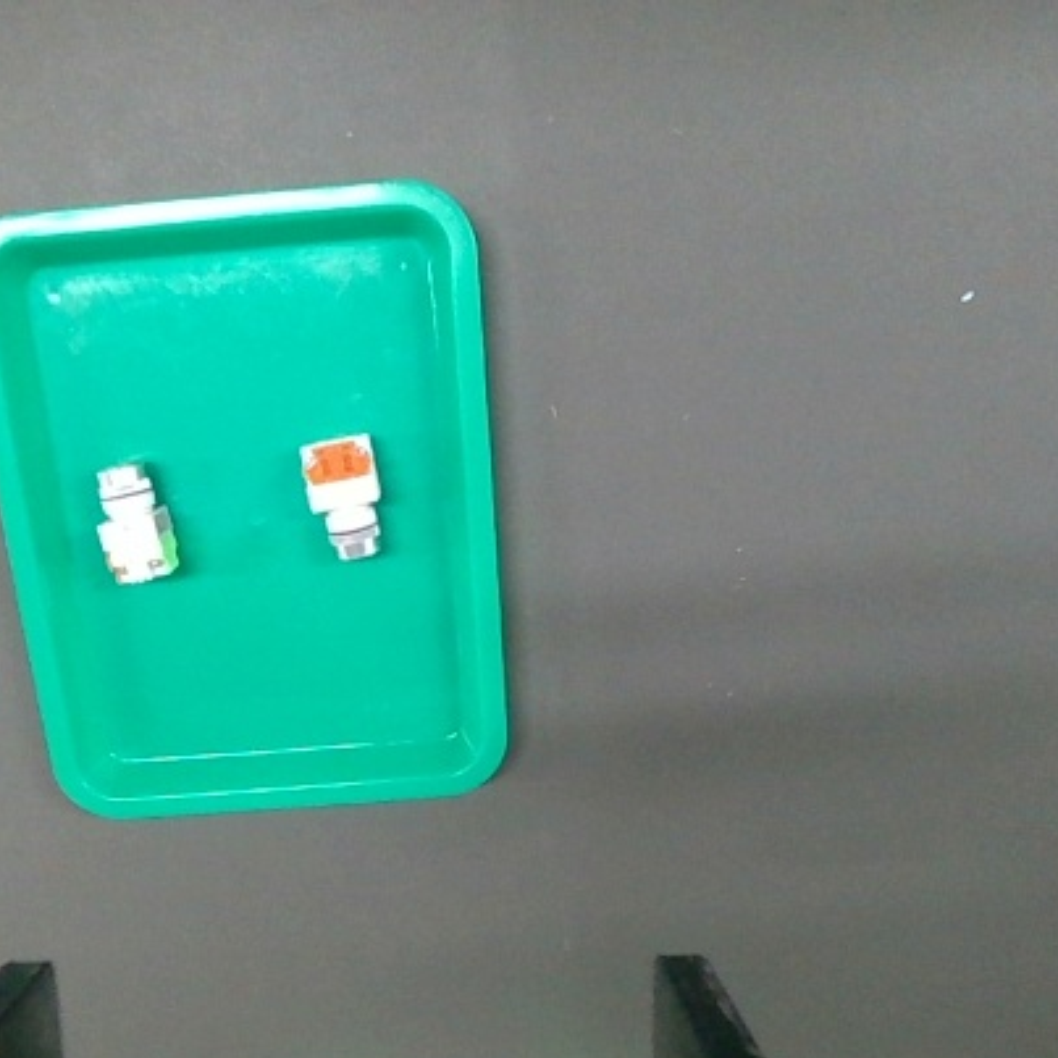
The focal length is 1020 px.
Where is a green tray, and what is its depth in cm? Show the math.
Pixel: (192, 339)
Edges: (212, 200), (265, 807)
Size in pixels = sqrt((265 - 212)^2 + (807 - 200)^2) = 609 px
True size ≈ 32.9 cm
Distance = focal length * true size / size in pixels = 1020 * 32.9 / 609 = 55.1 cm
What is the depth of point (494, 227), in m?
0.529
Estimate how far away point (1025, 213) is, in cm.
52.6
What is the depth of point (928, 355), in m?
0.547
